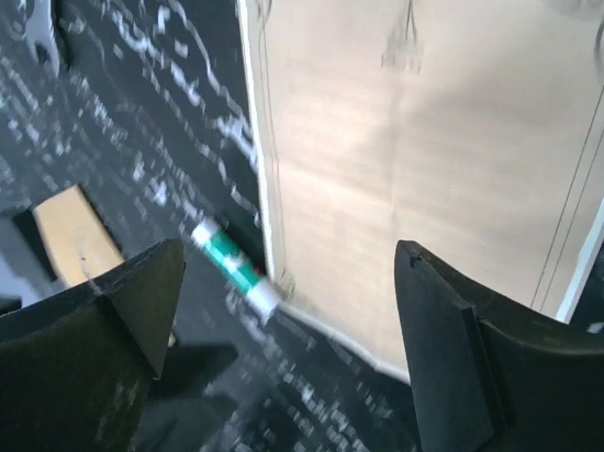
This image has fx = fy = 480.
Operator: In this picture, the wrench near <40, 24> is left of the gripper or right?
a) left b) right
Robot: a) left
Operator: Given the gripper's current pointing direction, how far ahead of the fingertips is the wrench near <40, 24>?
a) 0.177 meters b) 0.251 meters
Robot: b) 0.251 meters
